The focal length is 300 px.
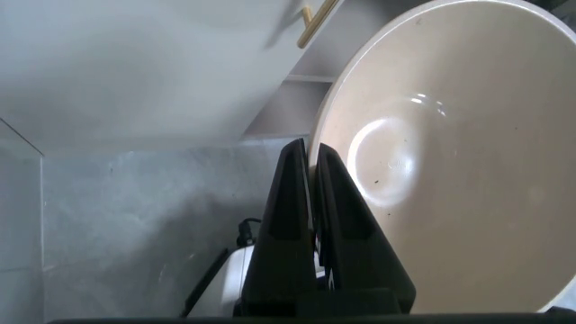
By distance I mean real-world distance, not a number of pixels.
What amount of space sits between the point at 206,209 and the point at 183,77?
0.477 meters

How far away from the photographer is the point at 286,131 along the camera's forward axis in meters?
0.826

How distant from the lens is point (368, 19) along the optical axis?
2.045 feet

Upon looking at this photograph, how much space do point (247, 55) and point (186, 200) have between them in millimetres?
518

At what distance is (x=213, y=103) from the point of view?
492 millimetres

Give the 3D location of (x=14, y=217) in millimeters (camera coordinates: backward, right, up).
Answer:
(-514, -481, -90)

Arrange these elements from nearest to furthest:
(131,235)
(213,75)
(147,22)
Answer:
(147,22)
(213,75)
(131,235)

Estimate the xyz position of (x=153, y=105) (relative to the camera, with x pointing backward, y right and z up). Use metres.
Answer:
(-0.453, -0.207, 0.093)

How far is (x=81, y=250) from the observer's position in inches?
25.65

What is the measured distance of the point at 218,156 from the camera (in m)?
0.849

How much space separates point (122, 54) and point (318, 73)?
32.9cm

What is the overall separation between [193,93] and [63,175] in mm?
457

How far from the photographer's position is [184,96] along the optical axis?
0.445 meters

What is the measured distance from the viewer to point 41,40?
0.273 meters

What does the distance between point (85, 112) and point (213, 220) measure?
1.442 feet

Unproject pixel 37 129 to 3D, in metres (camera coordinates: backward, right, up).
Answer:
(-0.453, -0.390, 0.058)

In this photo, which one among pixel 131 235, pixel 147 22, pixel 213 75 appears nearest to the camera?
pixel 147 22

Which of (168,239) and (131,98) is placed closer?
(131,98)

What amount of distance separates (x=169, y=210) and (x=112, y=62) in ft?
1.627

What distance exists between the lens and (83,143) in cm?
55.6

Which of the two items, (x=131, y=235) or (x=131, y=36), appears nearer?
(x=131, y=36)

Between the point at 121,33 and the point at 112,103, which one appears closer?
the point at 121,33

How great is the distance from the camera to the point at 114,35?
0.285 m
